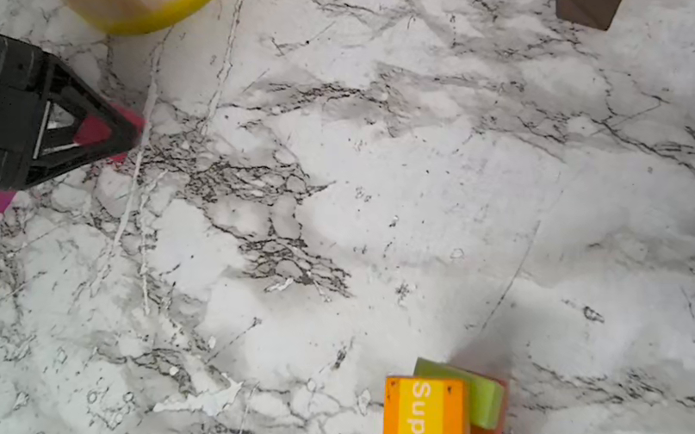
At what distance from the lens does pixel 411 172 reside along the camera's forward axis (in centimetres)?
29.7

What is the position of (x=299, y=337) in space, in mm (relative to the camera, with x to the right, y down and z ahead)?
(-22, 53, 292)

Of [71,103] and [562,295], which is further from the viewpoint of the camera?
[71,103]

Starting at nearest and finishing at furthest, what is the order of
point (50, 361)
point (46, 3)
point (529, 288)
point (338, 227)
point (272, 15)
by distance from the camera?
point (529, 288)
point (338, 227)
point (50, 361)
point (272, 15)
point (46, 3)

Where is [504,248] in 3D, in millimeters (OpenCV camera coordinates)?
(74, 13, 269)

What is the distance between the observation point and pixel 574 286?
253 millimetres

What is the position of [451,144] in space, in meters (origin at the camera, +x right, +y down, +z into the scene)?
(0.054, -0.036, 0.294)

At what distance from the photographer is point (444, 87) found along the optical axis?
0.304m

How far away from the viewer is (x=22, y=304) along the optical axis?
35.9 centimetres

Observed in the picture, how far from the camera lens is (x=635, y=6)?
279 mm

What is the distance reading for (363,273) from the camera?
0.290 meters

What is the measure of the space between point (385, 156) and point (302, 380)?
0.365 feet

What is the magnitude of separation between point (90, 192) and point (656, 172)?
0.319 metres

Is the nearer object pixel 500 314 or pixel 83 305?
pixel 500 314

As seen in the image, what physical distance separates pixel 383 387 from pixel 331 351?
3.0cm

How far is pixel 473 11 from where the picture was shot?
0.312 meters

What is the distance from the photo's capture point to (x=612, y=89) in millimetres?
272

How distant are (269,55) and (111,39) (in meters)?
0.131

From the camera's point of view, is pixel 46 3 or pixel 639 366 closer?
pixel 639 366

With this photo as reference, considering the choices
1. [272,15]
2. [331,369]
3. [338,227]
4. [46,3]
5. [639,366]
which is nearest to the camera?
[639,366]

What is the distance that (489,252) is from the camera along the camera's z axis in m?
0.271

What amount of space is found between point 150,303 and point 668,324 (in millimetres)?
255

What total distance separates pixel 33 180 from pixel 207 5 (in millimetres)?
155
